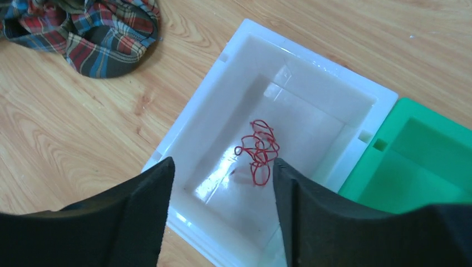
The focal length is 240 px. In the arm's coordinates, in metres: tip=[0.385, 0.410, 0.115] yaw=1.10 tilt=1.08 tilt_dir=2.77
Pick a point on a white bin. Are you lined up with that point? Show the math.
White bin: pixel (273, 83)
Spot straight below the gripper: (245, 170)
Error right in the image ~ 0.030 m
Error up in the image ~ 0.088 m
Image right, in the arm's axes = (cos(yaw), sin(yaw)) = (cos(1.10), sin(1.10)) = (0.454, 0.891)
Image up, in the arm's axes = (-sin(yaw), cos(yaw)) = (-0.891, 0.454)
Move = error right * image right + error up * image up = 0.030 * (0.454, 0.891) + 0.088 * (-0.891, 0.454) = (-0.065, 0.067) m
Target = tip + move = (0.385, 0.410) + (-0.065, 0.067) = (0.320, 0.477) m
Length of the move = sqrt((-0.065)**2 + 0.067**2) = 0.093 m
Lined up (within 0.02 m)? 0.093 >= 0.02, so no
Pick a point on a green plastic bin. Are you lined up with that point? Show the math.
Green plastic bin: pixel (412, 172)
Spot straight below the gripper: (245, 170)
Error right in the image ~ 0.149 m
Error up in the image ~ -0.004 m
Image right, in the arm's axes = (cos(yaw), sin(yaw)) = (cos(1.10), sin(1.10)) = (0.454, 0.891)
Image up, in the arm's axes = (-sin(yaw), cos(yaw)) = (-0.891, 0.454)
Move = error right * image right + error up * image up = 0.149 * (0.454, 0.891) + (-0.004) * (-0.891, 0.454) = (0.071, 0.131) m
Target = tip + move = (0.385, 0.410) + (0.071, 0.131) = (0.456, 0.541) m
Length of the move = sqrt(0.071**2 + 0.131**2) = 0.149 m
Lined up (within 0.02 m)? 0.149 >= 0.02, so no
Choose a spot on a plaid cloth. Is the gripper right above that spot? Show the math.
Plaid cloth: pixel (101, 31)
Spot straight below the gripper: (245, 170)
Error right in the image ~ -0.167 m
Error up in the image ~ 0.163 m
Image right, in the arm's axes = (cos(yaw), sin(yaw)) = (cos(1.10), sin(1.10)) = (0.454, 0.891)
Image up, in the arm's axes = (-sin(yaw), cos(yaw)) = (-0.891, 0.454)
Move = error right * image right + error up * image up = -0.167 * (0.454, 0.891) + 0.163 * (-0.891, 0.454) = (-0.221, -0.075) m
Target = tip + move = (0.385, 0.410) + (-0.221, -0.075) = (0.164, 0.335) m
Length of the move = sqrt((-0.221)**2 + (-0.075)**2) = 0.233 m
Lined up (within 0.02 m)? 0.233 >= 0.02, so no
